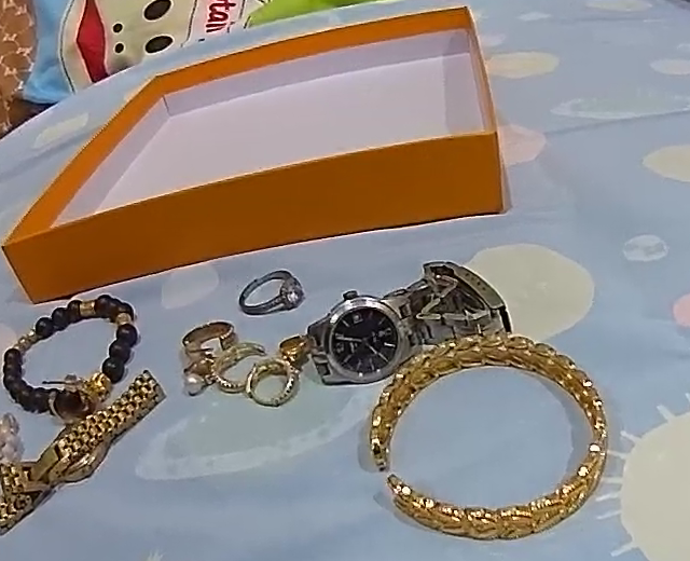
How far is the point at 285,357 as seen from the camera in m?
0.20

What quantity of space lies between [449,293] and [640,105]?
171mm

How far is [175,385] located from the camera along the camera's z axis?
20.5 cm

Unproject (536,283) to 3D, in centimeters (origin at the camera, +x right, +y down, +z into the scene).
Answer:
(5.8, 0.0, 19.7)

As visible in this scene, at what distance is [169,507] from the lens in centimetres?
16.5

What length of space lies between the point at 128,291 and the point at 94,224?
30 millimetres

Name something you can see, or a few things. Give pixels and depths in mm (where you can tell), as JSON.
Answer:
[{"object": "gold watch", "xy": [76, 451], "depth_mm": 186}, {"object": "silver watch", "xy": [399, 327], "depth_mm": 183}, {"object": "silver ring", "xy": [272, 291]}, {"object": "empty orange box", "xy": [259, 203], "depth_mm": 242}, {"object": "gold bangle", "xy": [491, 435]}, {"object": "dark bead bracelet", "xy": [70, 354]}]

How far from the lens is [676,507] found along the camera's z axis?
0.12 meters

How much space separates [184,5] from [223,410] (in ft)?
1.72

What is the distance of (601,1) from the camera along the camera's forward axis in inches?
18.44

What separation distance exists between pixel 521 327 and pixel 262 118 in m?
0.24

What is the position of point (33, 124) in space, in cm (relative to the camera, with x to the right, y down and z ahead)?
(-29.5, -15.1, 56.6)

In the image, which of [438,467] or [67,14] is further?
[67,14]

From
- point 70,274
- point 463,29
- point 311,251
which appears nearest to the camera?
point 311,251

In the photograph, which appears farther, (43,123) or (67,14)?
(67,14)

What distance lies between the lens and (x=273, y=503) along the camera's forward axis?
0.518 feet

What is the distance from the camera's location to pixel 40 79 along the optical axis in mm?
619

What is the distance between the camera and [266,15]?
0.57 metres
